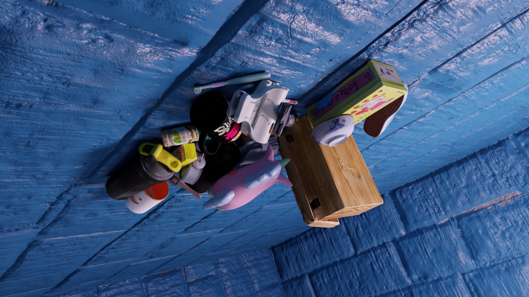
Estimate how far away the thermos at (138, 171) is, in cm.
91.2
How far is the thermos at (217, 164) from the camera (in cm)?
101.4
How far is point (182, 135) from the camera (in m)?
0.832
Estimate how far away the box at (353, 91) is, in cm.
94.6
